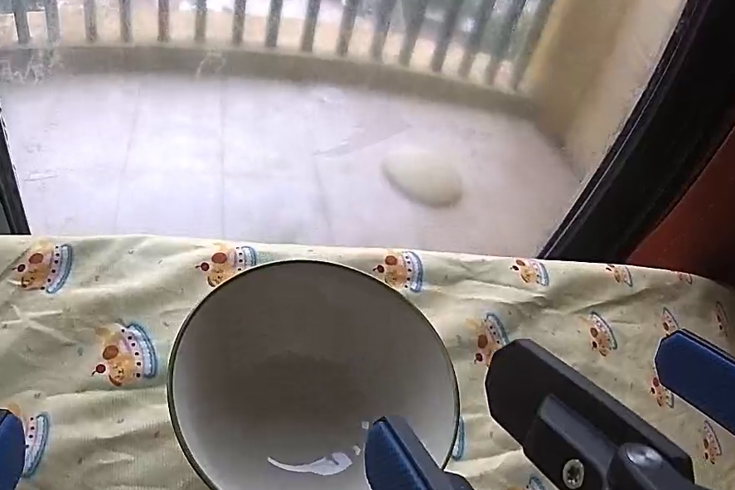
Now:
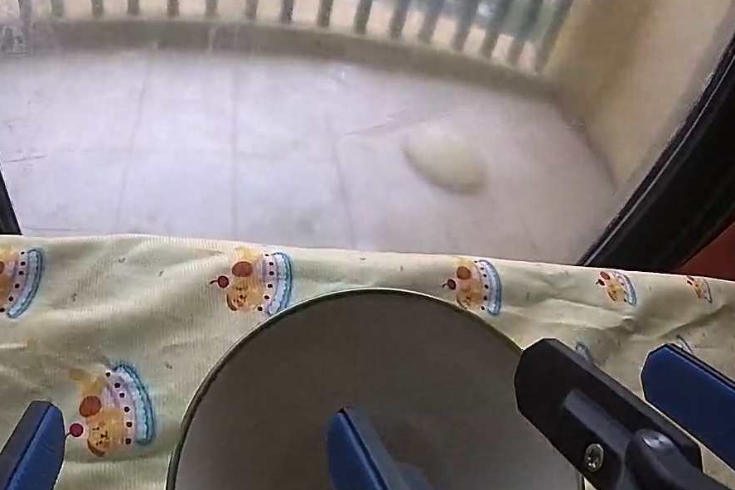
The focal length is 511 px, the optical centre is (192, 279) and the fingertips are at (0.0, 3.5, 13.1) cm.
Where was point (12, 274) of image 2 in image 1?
[49, 262]
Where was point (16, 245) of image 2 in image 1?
[50, 241]
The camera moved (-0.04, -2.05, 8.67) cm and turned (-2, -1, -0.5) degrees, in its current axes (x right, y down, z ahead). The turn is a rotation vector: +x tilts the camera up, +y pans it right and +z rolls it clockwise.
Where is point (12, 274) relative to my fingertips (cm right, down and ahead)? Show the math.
In image 1: (49, 262)
Lens distortion: small
With the camera's turn undone = (49, 262) rotated by (2, 1, 0.5) degrees = (59, 243)
Disparity in x = 59 - 12 = 47 px
Pixels from centre = 59 - 192 = -133 px
Depth = (focal length * move right - pixels from centre * move ahead) / disparity = (511 * (-0.04) - (-133) * 8.67) / 47 = (-20.44 - (-1153.11)) / 47 = 1132.67 / 47 = 24.1 cm
Right of the camera: about -8.9 cm
Down from the camera: about -0.2 cm
Offset = (right, down, depth) - fingertips = (-8.9, -0.2, 24.1) - (0.0, 3.5, 13.1) = (-8.9, -3.7, 11.0) cm
Between the fingers? no
